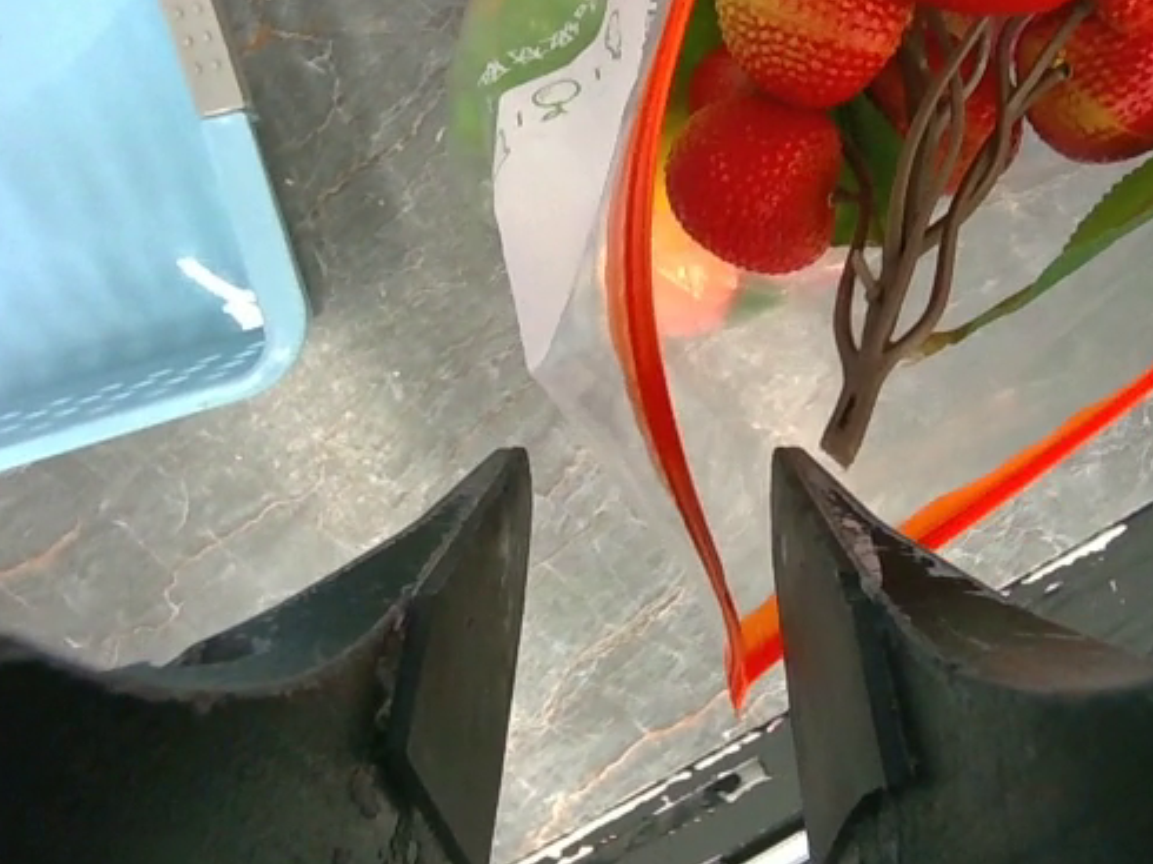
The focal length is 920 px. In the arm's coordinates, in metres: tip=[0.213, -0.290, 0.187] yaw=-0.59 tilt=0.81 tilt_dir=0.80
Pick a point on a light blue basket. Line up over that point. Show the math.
Light blue basket: pixel (95, 274)
Where the gripper would land: (561, 363)
Error right in the picture ≈ -0.145 m
Error up in the picture ≈ 0.033 m
Picture right, in the arm's axes = (cos(yaw), sin(yaw)) = (cos(-0.59), sin(-0.59)) = (0.831, -0.556)
Picture up, in the arm's axes = (-sin(yaw), cos(yaw)) = (0.556, 0.831)
Move = error right * picture right + error up * picture up = -0.145 * (0.831, -0.556) + 0.033 * (0.556, 0.831) = (-0.102, 0.108) m
New position = tip + move = (0.213, -0.290) + (-0.102, 0.108) = (0.111, -0.182) m
Length of the move = sqrt((-0.102)^2 + 0.108^2) = 0.149 m
Lined up before the move (within 0.02 m)? 0.149 >= 0.02, so no
